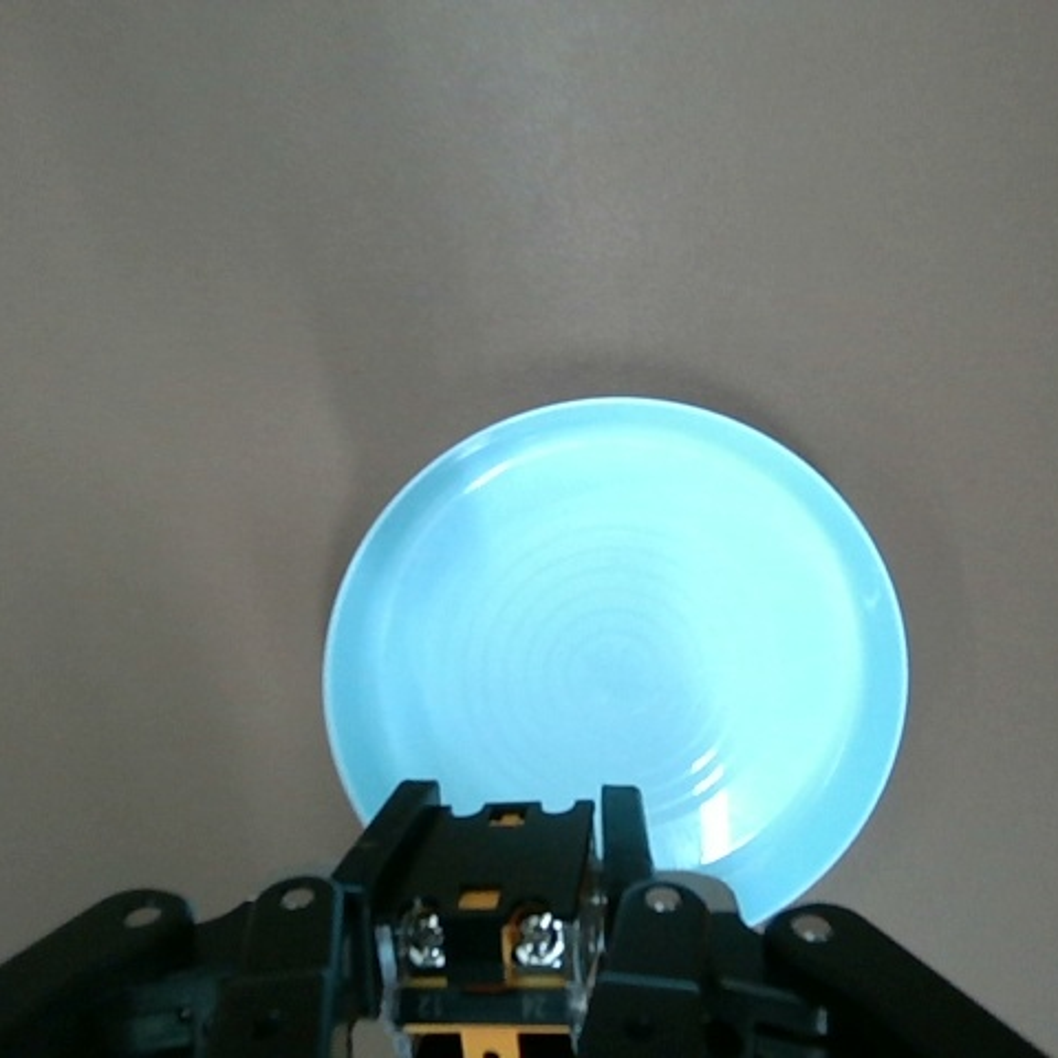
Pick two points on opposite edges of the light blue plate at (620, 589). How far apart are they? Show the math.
Physical size ≈ 18.2 cm
Opposite edges: (350, 564), (901, 712)
Size in the image = √((901 - 350)² + (712 - 564)²) = 571 px
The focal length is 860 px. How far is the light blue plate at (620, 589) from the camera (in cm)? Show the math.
Depth = focal length · physical size / size in the image = 860 · 18.2 / 571 = 27.4 cm
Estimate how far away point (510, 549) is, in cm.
27.8
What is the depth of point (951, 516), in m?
0.285
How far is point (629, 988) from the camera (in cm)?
9.2
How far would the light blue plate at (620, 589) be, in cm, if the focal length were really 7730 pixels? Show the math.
Depth = focal length · physical size / size in the image = 7730 · 18.2 / 571 = 246.4 cm
